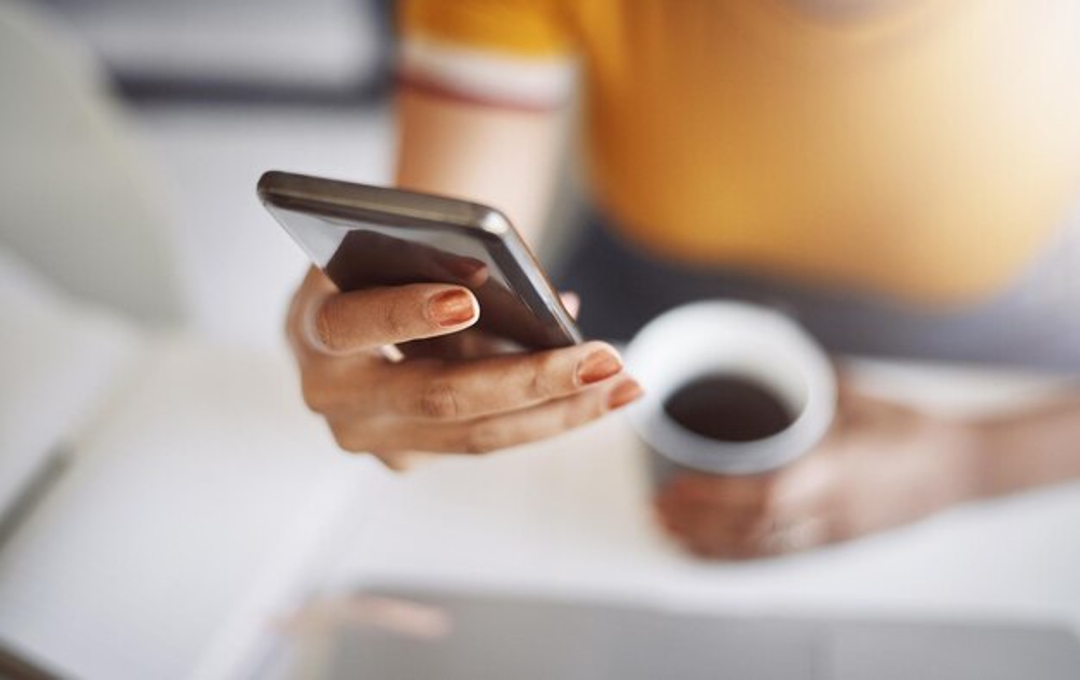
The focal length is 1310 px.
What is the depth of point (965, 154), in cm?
61.1
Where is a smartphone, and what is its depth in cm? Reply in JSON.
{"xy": [421, 251], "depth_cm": 35.6}
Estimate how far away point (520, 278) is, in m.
0.360
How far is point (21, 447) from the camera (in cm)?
47.8
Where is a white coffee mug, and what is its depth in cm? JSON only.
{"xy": [737, 358], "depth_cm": 53.9}
